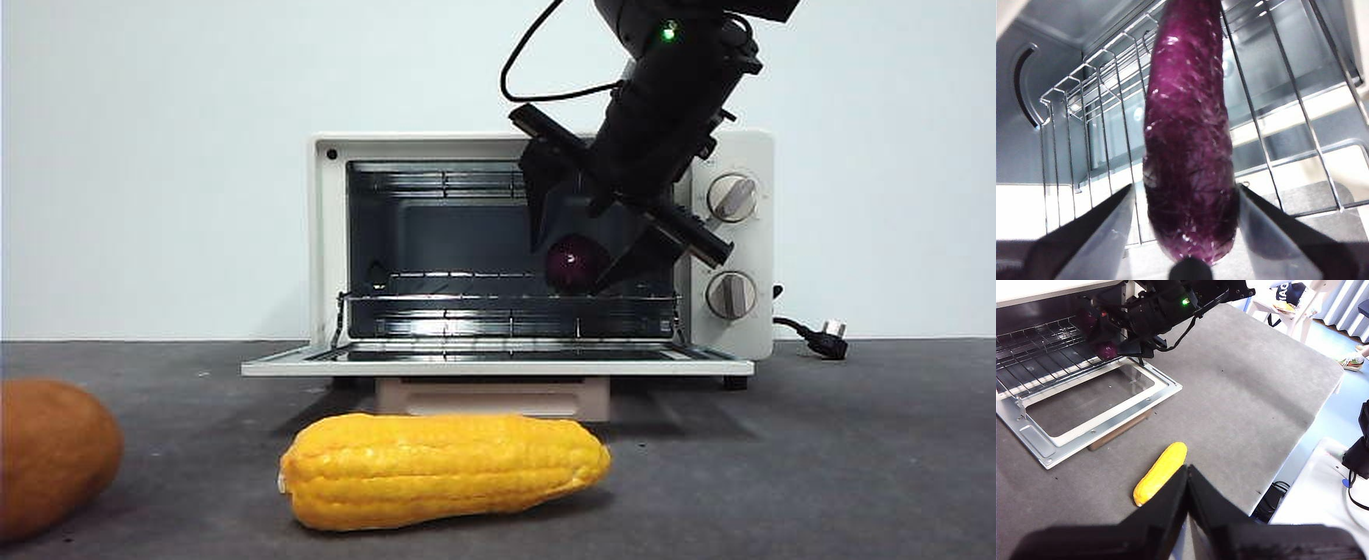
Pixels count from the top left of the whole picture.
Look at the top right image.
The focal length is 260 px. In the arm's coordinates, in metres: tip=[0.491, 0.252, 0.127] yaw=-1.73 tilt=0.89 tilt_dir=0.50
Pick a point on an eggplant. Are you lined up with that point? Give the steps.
Eggplant: pixel (1188, 146)
Spot straight below the gripper: (1188, 202)
Gap right in the image ~ 0.013 m
Gap up in the image ~ 0.021 m
Image right, in the arm's axes = (cos(yaw), sin(yaw)) = (cos(-1.73), sin(-1.73)) = (-0.159, -0.987)
Image up, in the arm's axes = (-sin(yaw), cos(yaw)) = (0.987, -0.159)
Move = gap right * image right + gap up * image up = 0.013 * (-0.159, -0.987) + 0.021 * (0.987, -0.159) = (0.019, -0.016) m
Target = tip + move = (0.491, 0.252) + (0.019, -0.016) = (0.510, 0.236) m
Length of the move = sqrt(0.019**2 + (-0.016)**2) = 0.025 m
Lined up (within 0.02 m)? 0.025 >= 0.02, so no
